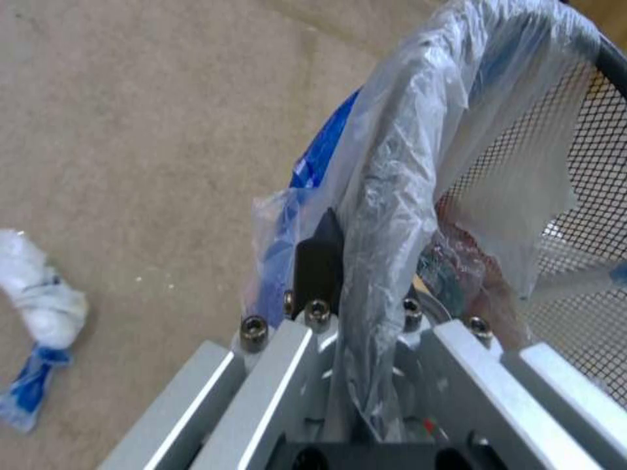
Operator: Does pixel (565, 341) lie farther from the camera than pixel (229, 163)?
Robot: No
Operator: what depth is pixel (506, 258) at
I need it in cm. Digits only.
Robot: 20.1
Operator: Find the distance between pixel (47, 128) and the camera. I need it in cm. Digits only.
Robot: 51.8
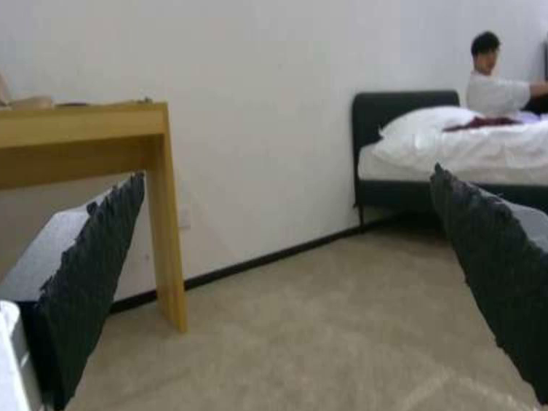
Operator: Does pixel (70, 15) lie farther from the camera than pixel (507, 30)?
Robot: No
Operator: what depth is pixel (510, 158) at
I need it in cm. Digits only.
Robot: 193.3
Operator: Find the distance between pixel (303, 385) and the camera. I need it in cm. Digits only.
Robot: 118.3
